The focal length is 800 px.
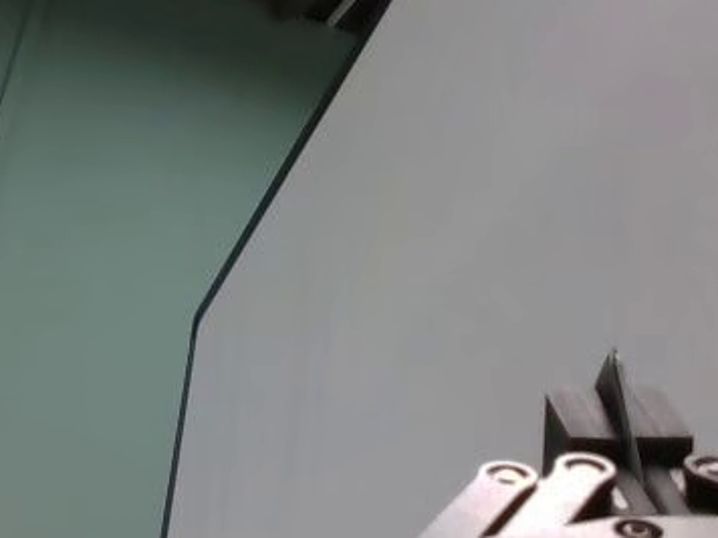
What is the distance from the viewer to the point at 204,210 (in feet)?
4.60

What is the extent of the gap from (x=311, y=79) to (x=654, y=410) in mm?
1484

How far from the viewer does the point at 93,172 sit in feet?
4.40

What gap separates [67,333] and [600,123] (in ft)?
3.65

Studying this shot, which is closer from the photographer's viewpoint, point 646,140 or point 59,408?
point 646,140

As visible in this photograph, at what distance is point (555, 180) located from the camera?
0.31 metres

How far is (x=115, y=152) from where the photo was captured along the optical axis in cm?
136.8

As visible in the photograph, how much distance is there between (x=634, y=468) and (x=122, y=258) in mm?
1256

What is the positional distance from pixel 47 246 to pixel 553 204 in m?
1.13

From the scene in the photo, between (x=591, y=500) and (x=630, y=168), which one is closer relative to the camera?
(x=591, y=500)

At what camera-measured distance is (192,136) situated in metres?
1.44

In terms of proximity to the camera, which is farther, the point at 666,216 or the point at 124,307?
the point at 124,307

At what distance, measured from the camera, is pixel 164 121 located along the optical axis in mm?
1422

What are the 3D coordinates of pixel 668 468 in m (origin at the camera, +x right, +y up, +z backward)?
(0.054, -0.035, -0.150)

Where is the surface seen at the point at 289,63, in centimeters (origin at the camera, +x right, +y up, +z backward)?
(-14.0, 41.3, -156.7)

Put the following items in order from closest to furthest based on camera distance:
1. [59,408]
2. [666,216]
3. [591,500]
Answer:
[591,500] < [666,216] < [59,408]

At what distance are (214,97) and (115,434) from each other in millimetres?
642

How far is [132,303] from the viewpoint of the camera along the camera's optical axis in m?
1.30

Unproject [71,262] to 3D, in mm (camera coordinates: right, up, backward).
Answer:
(-476, 10, -1282)

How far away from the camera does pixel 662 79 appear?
26.8 centimetres

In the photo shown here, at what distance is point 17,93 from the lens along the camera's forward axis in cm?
132.2

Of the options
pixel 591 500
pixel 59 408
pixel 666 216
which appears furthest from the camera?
pixel 59 408
